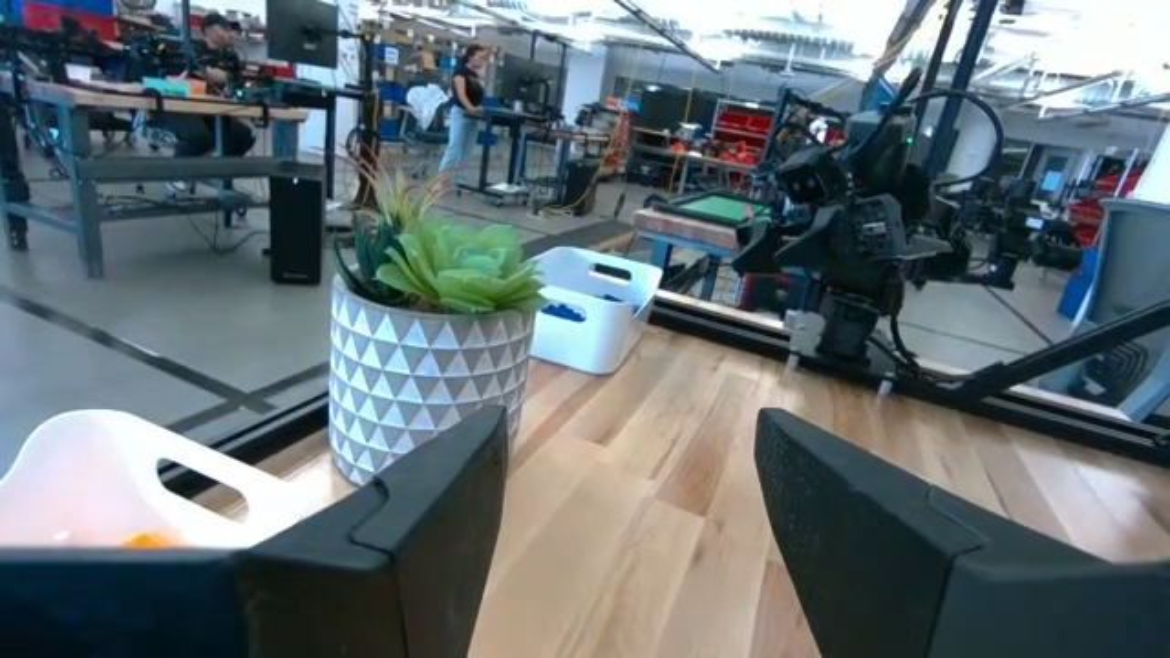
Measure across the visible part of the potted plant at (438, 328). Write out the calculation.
Real span ≈ 11.9 cm
Edge pixels: (331, 325), (530, 331)
Span in pixels = sqrt((530 - 331)^2 + (331 - 325)^2) = 199 px
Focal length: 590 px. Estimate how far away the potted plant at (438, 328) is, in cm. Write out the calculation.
Depth = focal length * real span / span in pixels = 590 * 11.9 / 199 = 35.3 cm
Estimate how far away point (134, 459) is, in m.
0.269
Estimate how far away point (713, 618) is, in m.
0.322
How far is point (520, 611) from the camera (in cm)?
30.5
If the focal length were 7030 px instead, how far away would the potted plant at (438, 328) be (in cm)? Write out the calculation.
Depth = focal length * real span / span in pixels = 7030 * 11.9 / 199 = 420.4 cm
